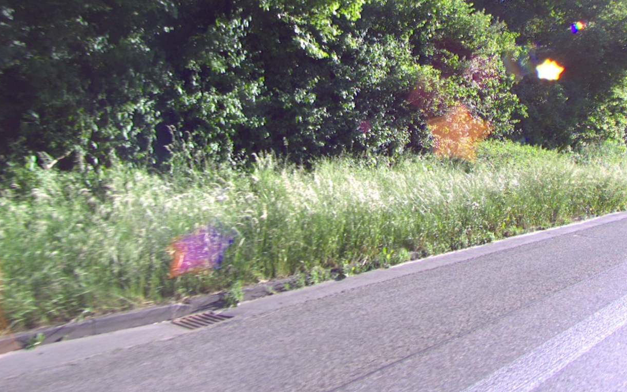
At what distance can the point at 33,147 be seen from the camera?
8245 mm

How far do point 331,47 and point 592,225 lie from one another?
708 centimetres

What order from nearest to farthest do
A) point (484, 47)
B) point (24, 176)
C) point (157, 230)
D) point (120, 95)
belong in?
point (157, 230)
point (24, 176)
point (120, 95)
point (484, 47)

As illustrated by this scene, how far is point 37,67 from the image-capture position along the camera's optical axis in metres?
7.56

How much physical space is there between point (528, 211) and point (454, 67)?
579 centimetres

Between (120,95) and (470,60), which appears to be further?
(470,60)

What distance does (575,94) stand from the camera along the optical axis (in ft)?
81.1

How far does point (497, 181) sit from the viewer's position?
37.9 ft

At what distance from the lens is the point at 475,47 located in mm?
16327

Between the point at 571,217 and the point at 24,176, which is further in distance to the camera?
the point at 571,217

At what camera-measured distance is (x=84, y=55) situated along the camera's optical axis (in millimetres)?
8143

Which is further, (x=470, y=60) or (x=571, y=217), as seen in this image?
(x=470, y=60)

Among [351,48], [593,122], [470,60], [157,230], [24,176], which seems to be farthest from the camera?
[593,122]

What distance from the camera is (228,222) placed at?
6.23 metres

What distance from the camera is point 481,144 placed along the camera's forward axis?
1602cm

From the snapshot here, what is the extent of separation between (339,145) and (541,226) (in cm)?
477

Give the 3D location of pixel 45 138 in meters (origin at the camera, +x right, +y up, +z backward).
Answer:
(-4.31, 0.89, -7.92)

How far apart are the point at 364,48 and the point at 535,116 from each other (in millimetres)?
11781

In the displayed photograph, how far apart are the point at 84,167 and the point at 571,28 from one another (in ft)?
76.4

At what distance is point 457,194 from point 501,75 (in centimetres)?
1123

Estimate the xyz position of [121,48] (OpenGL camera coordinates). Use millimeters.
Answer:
(-3315, 2428, -8454)

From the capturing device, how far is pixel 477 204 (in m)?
9.73

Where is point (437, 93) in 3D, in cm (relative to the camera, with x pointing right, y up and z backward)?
(341, 274, -1403)
